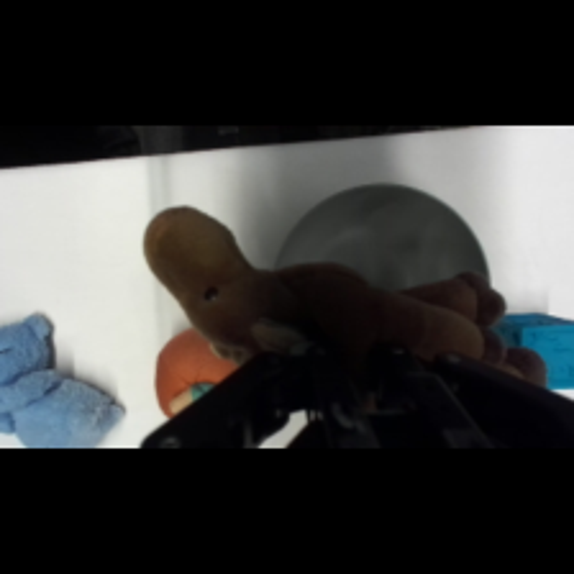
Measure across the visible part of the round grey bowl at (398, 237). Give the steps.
Actual size ~ 16.0 cm
Edge pixels: (290, 237), (472, 237)
Apparent size = 472 - 290 = 182 px
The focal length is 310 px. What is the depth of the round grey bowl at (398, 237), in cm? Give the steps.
Depth = focal length * actual size / apparent size = 310 * 16.0 / 182 = 27.3 cm
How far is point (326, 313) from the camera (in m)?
0.135
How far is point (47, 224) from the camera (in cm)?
31.8
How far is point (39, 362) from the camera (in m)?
0.307
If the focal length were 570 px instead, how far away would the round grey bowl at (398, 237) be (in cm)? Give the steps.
Depth = focal length * actual size / apparent size = 570 * 16.0 / 182 = 50.1 cm
